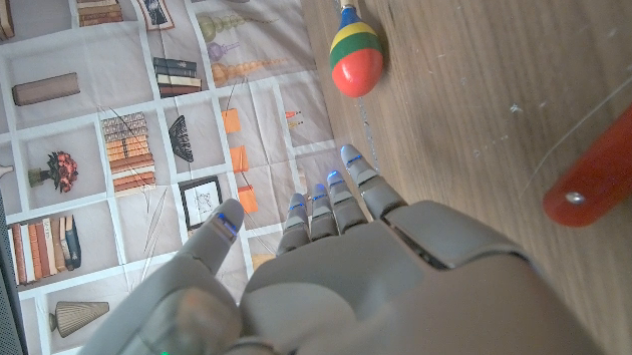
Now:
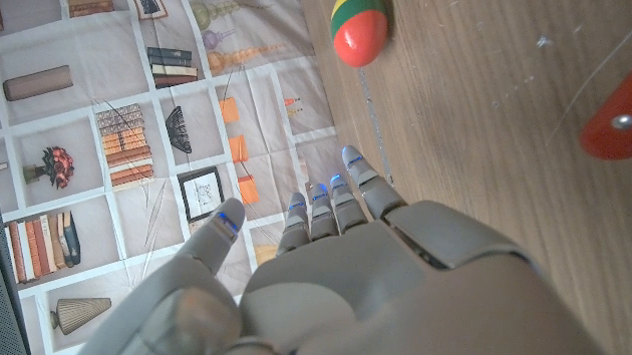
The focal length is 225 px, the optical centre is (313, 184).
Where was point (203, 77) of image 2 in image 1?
[206, 88]
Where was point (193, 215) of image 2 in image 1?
[192, 223]
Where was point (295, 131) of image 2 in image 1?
[295, 144]
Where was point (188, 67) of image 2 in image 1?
[192, 78]
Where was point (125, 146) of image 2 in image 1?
[129, 153]
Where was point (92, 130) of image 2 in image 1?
[97, 137]
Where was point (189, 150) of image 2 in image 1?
[190, 159]
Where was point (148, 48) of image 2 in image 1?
[155, 58]
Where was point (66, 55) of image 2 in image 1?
[75, 63]
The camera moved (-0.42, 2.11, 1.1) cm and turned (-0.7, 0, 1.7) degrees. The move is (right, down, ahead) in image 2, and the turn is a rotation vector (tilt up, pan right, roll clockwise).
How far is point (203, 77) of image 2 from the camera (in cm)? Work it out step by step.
Match in image 1: (206, 88)
Lens distortion: small, but non-square pixels can throw off triangulation
Depth ~ 56.0 cm
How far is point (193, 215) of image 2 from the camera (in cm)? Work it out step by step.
Match in image 1: (192, 223)
Lens distortion: small
Corrected for the turn = (192, 223) rotated by (0.7, 0, -1.7) degrees = (193, 224)
Disparity in y = 224 - 215 = 9 px, too small to triangulate
Depth ~ 54.3 cm
